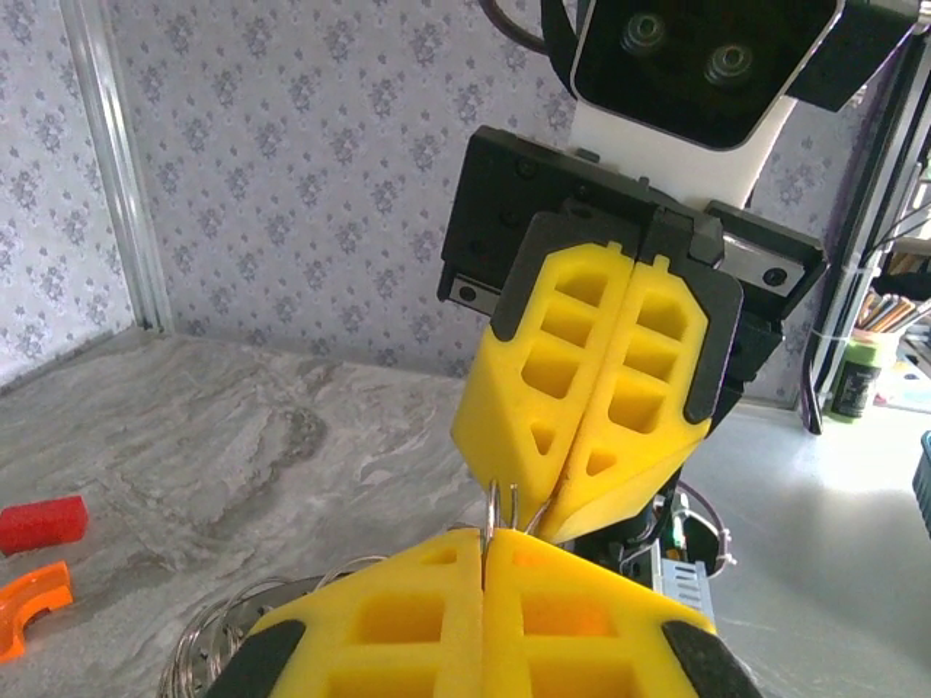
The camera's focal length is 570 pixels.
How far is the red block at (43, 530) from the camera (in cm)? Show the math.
True span ≈ 4.0 cm
Opposite edges: (38, 502), (46, 546)
Span in the image = √((46 − 38)² + (546 − 502)²) = 45 px
Depth = focal length × true span / span in the image = 570 × 4.0 / 45 = 50.7 cm
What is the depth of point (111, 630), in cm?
43.4
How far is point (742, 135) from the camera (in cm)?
13.2
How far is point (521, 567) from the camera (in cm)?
7.7
